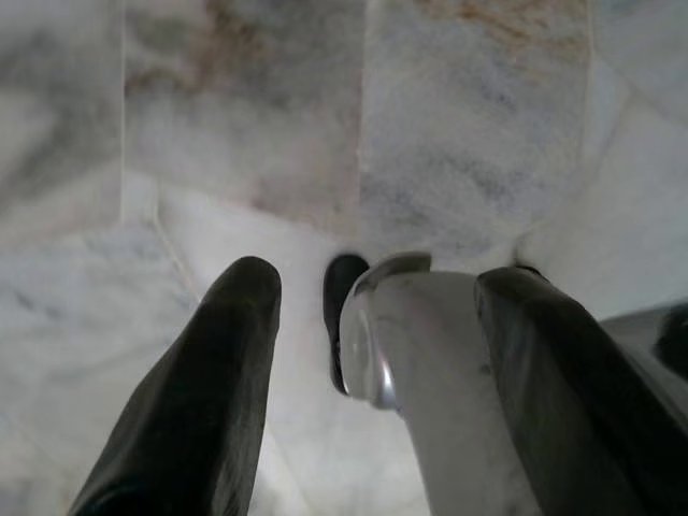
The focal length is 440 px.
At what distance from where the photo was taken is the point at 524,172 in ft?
2.002

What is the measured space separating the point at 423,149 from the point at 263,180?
0.219 metres

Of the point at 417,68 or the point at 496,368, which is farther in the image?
the point at 417,68

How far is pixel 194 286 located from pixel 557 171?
1.745 feet

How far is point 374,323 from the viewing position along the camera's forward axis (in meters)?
0.218

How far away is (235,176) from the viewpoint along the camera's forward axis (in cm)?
58.6

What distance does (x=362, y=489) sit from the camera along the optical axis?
65.3cm

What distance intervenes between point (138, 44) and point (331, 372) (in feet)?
1.672

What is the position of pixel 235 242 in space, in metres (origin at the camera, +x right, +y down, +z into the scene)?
(-0.151, -0.017, 0.596)

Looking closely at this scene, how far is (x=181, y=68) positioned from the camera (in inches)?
22.50

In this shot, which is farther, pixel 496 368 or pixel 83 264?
pixel 83 264

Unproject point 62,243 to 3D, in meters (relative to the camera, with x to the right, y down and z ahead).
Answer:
(-0.383, -0.016, 0.588)

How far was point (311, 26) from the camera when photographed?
0.571m

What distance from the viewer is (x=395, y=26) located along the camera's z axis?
0.579 metres

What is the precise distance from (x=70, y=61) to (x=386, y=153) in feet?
1.398

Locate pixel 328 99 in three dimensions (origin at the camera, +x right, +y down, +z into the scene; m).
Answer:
(-0.024, -0.206, 0.580)

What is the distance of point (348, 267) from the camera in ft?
1.955

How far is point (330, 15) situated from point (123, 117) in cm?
30.4

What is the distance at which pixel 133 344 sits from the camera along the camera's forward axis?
60.8 cm

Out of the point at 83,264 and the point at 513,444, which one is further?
the point at 83,264

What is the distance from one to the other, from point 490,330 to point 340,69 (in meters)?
0.549
